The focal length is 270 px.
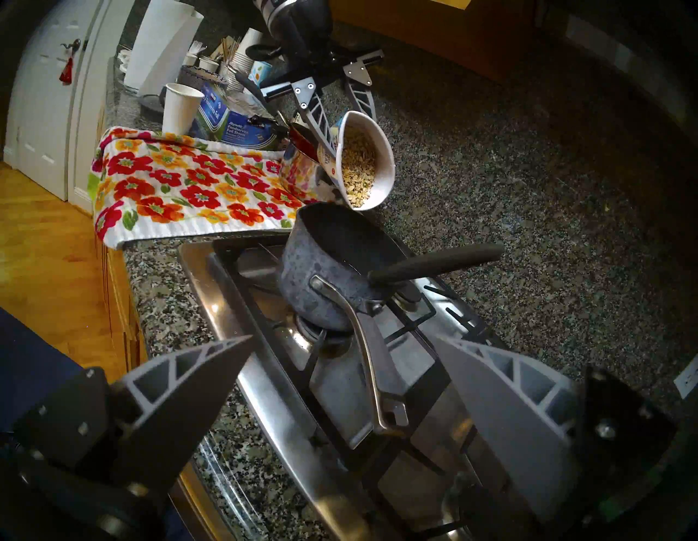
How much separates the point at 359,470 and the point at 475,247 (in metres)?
0.206

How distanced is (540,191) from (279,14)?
0.568 meters

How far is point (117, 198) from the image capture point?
0.333m

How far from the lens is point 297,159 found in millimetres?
569

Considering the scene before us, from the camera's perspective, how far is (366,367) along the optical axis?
0.176m

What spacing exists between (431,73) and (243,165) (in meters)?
0.536

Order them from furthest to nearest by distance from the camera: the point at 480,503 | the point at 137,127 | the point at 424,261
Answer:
the point at 137,127
the point at 480,503
the point at 424,261

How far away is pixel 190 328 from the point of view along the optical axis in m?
0.265

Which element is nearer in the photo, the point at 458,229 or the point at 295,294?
the point at 295,294

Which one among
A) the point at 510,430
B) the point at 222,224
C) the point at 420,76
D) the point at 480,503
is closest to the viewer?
the point at 510,430

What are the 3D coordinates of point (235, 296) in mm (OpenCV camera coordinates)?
(-130, 34, 313)

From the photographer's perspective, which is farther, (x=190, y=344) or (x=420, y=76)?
(x=420, y=76)

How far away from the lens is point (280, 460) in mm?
214

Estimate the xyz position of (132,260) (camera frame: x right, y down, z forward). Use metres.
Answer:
(-0.257, -0.009, 0.291)

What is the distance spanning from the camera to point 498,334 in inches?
23.58

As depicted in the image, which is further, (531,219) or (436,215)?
(436,215)

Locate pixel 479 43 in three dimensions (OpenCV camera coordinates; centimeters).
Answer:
(24.4, -40.8, 39.9)

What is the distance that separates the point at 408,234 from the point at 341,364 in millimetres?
495

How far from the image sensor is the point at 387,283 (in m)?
0.255

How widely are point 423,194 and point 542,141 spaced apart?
0.297 m

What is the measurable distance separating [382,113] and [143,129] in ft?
2.023

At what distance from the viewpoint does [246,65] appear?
2.908 feet

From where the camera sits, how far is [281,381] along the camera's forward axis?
0.263 metres
